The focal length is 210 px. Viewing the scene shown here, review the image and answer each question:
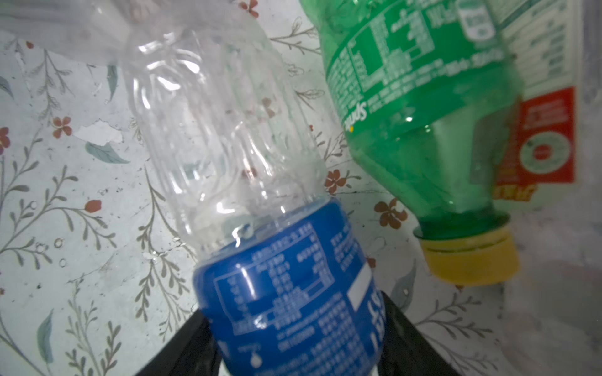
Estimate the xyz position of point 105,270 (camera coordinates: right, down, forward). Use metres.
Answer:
(-0.117, 0.050, 0.127)

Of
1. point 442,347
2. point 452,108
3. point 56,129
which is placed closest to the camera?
point 452,108

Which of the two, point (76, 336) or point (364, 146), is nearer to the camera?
point (364, 146)

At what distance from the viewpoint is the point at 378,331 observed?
69 mm

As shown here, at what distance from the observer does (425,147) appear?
2.73 inches

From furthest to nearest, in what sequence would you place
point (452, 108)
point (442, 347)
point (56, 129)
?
point (56, 129) > point (442, 347) > point (452, 108)

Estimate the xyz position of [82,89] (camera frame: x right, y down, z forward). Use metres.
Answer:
(-0.141, -0.057, 0.137)

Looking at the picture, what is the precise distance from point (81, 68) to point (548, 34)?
238 mm

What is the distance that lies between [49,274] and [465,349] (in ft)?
0.798

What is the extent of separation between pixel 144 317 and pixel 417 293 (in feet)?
0.514

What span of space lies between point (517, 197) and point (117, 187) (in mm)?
200

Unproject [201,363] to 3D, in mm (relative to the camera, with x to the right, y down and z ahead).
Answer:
(-35, 60, 74)

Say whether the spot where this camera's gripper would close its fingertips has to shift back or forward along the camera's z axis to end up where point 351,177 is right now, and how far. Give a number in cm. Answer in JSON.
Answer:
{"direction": "forward", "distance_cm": 2.6}

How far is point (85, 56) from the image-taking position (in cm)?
13.9

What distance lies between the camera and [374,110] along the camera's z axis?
7.2 centimetres

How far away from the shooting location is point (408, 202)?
82 mm

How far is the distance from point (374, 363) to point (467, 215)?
0.056 m

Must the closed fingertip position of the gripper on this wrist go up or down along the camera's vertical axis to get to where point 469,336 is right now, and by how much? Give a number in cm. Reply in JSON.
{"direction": "down", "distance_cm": 2.5}

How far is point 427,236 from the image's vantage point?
8.2 centimetres

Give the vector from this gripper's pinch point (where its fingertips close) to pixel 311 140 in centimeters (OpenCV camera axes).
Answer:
(0.9, -7.4, 2.9)

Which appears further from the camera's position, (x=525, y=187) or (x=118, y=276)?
(x=118, y=276)

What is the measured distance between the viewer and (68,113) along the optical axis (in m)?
0.137

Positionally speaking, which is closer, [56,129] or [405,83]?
[405,83]

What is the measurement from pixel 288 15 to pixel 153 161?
118mm

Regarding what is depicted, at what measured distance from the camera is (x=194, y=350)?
66 millimetres

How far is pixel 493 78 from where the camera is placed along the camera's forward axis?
62mm

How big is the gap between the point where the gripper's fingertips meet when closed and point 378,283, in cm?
4.9
